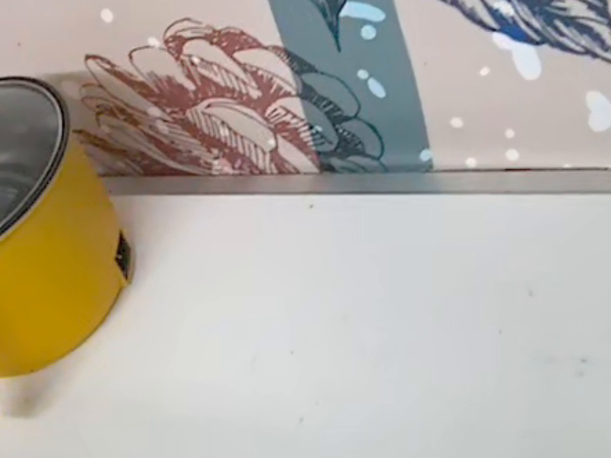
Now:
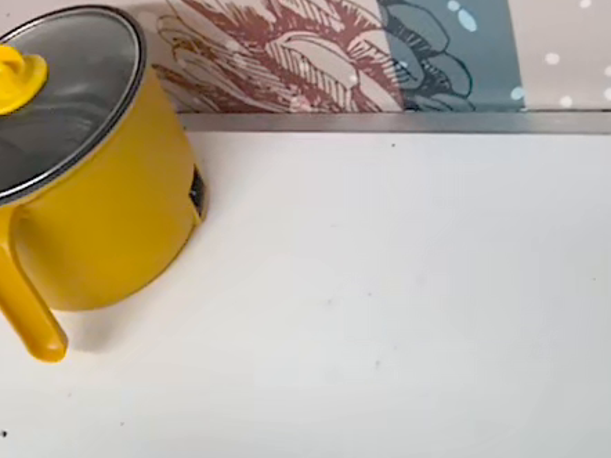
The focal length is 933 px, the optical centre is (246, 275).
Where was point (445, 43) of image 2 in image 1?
[357, 108]
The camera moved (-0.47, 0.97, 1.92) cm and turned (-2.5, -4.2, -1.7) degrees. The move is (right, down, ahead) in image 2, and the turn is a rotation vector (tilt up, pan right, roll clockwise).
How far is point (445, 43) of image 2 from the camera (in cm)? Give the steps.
In image 1: (357, 108)
Lens distortion: small, but non-square pixels can throw off triangulation
Depth by eye ~ 62.0 cm
